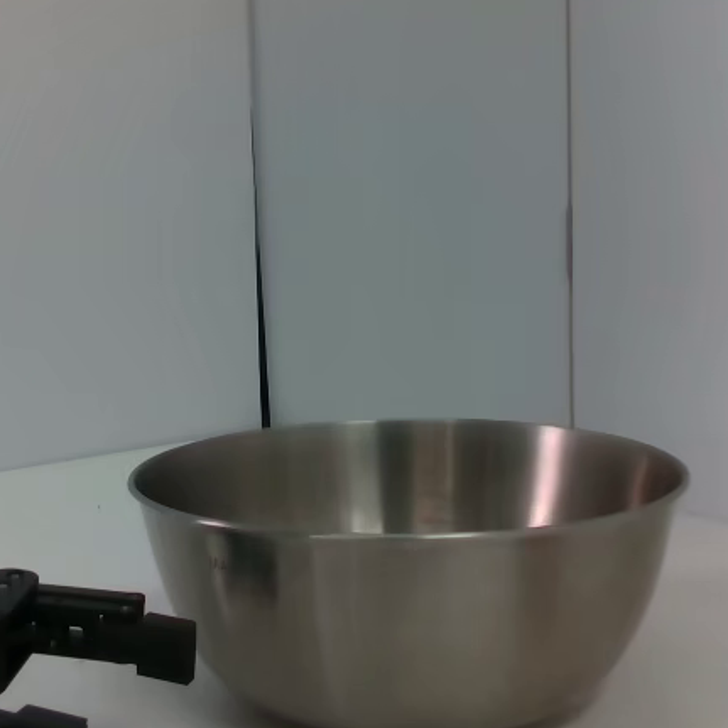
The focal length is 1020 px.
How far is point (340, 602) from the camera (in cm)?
32.2
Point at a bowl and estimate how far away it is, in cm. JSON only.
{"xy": [396, 578], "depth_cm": 31.2}
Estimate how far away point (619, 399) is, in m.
0.693
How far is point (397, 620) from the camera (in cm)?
32.0
